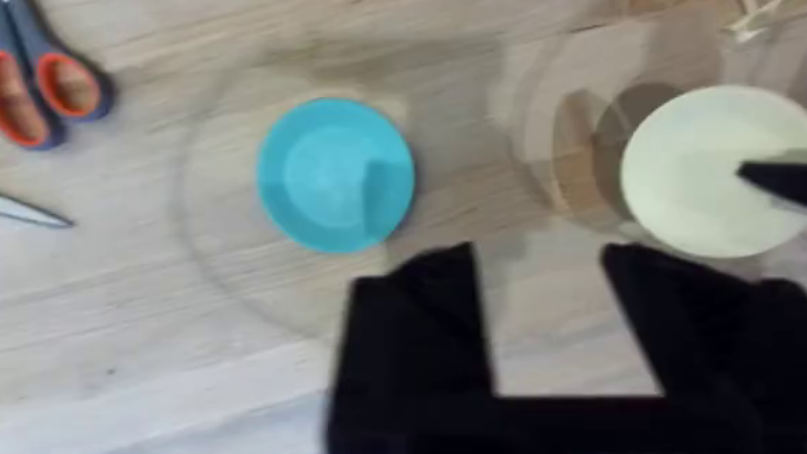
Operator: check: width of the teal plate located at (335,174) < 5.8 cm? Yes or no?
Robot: No
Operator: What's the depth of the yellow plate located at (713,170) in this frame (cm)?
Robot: About 33 cm.
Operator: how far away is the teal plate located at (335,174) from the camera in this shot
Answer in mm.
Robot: Somewhere near 377 mm.
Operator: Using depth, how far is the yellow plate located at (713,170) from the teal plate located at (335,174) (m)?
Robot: roughly 0.26 m
